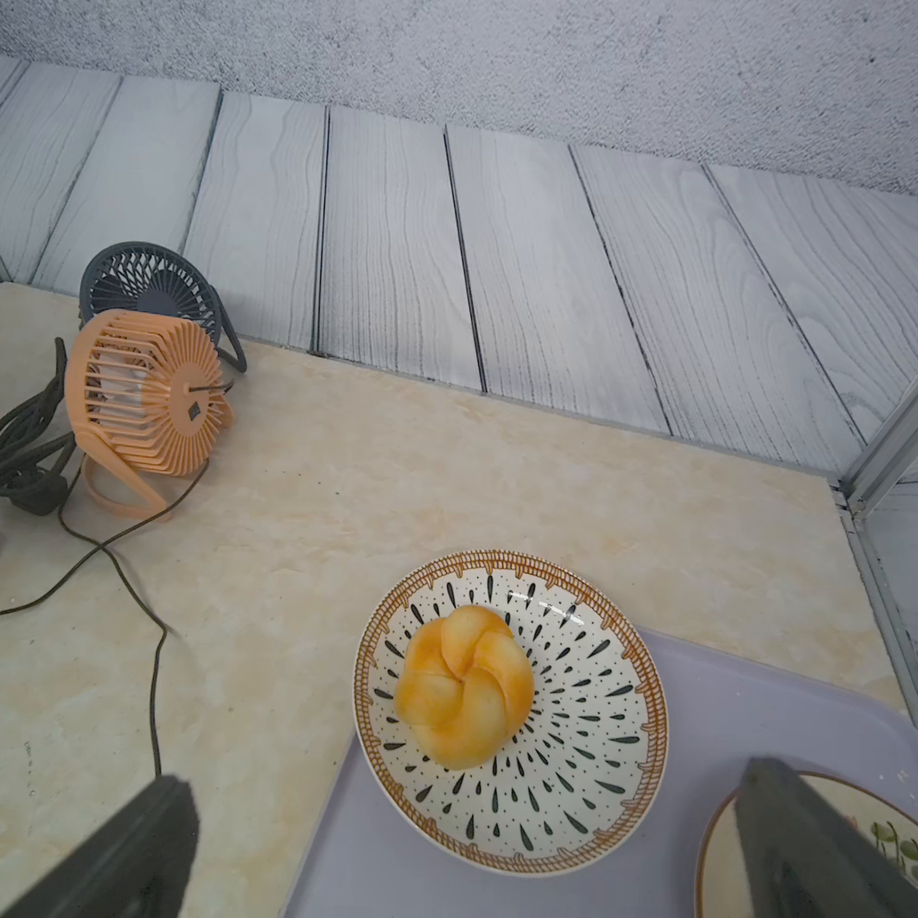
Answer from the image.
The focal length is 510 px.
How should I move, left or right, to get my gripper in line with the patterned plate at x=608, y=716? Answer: right
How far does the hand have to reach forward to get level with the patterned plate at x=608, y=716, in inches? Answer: 7.0 inches
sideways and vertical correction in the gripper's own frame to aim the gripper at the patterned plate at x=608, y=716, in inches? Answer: 4.1 inches to the right / 7.3 inches down
